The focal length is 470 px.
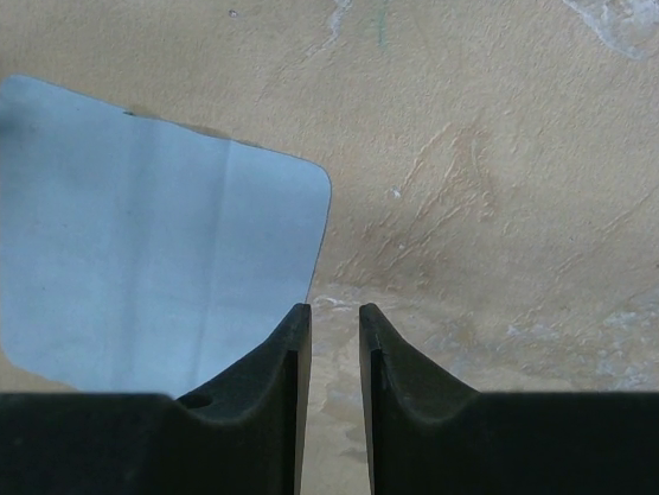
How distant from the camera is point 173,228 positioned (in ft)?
0.603

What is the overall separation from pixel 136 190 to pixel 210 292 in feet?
0.160

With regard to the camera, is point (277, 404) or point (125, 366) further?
point (125, 366)

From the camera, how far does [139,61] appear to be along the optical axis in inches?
6.44

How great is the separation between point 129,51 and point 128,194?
5.1 cm

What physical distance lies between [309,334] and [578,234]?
0.102 m

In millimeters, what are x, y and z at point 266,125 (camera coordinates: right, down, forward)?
(-22, -43, 165)

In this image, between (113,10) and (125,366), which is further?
(125,366)

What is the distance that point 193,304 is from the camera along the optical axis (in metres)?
0.195

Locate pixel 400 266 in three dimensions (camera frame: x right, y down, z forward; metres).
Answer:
(0.027, 0.007, 0.175)

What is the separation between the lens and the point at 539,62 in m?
0.145

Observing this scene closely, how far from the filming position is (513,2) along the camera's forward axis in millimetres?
140

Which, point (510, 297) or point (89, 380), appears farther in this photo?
point (89, 380)

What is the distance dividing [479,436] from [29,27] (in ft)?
0.646

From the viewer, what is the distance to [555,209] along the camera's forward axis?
0.521ft

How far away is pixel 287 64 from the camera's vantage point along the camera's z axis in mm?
156

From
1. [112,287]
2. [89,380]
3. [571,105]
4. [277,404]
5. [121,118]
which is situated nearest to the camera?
[277,404]

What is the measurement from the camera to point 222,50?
6.22 inches

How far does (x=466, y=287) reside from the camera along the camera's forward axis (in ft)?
0.570

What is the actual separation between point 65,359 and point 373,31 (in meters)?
0.194

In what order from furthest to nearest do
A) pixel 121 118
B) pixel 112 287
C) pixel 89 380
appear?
pixel 89 380 → pixel 112 287 → pixel 121 118

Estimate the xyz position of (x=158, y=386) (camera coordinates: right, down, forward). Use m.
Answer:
(-0.079, 0.064, 0.213)

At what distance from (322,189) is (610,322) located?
0.387ft
